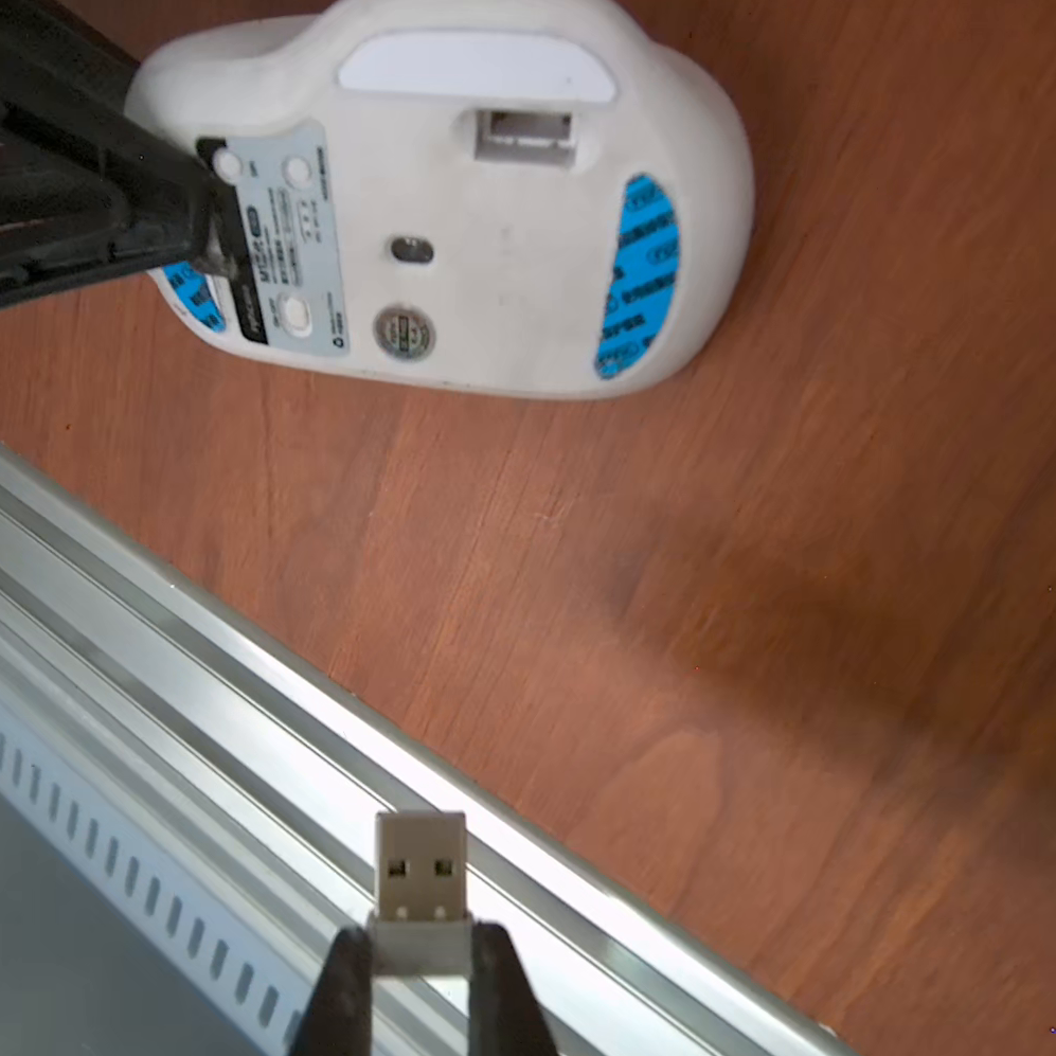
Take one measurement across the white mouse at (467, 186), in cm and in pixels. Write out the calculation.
Real size ≈ 9.0 cm
Edge pixels: (226, 177), (754, 197)
Size in the image = √((754 − 226)² + (197 − 177)²) = 528 px
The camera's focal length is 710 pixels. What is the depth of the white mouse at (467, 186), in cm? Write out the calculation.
Depth = focal length × real size ÷ size in the image = 710 × 9.0 ÷ 528 = 12.1 cm
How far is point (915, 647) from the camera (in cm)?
13.5
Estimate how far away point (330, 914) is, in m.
0.217
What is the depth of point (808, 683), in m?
0.144
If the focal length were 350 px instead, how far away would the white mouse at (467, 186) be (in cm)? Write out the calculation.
Depth = focal length × real size ÷ size in the image = 350 × 9.0 ÷ 528 = 6.0 cm
